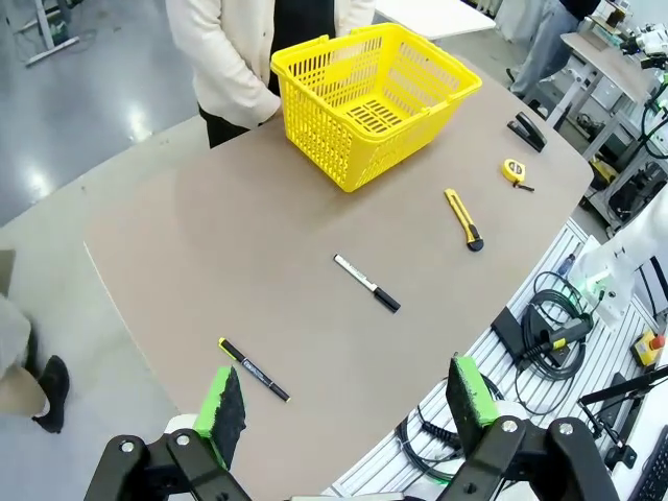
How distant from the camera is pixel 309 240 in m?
0.643

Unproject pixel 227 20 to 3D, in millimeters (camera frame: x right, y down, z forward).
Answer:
(-204, -451, 617)

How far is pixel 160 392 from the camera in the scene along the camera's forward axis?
4.101 ft

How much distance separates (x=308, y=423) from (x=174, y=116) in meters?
1.962

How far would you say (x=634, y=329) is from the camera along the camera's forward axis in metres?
0.856

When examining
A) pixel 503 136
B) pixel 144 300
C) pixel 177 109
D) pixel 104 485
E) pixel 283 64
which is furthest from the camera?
pixel 177 109

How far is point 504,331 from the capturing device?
77.4 centimetres

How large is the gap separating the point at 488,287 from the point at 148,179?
5.334 feet

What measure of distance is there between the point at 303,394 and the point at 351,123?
39.9 centimetres

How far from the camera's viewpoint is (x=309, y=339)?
1.844 feet

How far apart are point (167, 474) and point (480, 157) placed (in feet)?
2.936

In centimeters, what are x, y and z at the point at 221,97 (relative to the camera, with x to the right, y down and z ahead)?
(-23.9, -33.6, 74.8)

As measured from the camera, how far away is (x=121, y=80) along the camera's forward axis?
2.032 metres

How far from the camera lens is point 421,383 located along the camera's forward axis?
21.83 inches

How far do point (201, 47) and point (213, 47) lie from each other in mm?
22

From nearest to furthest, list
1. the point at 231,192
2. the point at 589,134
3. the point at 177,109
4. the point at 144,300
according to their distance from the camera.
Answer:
1. the point at 144,300
2. the point at 231,192
3. the point at 177,109
4. the point at 589,134

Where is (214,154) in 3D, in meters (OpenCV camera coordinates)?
(-0.230, -0.192, 0.699)

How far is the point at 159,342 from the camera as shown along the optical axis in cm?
51.6

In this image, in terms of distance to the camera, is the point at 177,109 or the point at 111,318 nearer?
the point at 111,318

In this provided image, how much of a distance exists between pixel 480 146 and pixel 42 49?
332.6 centimetres

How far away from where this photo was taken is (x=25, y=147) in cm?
166.6

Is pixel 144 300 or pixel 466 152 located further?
pixel 466 152

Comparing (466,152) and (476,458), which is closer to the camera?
(476,458)
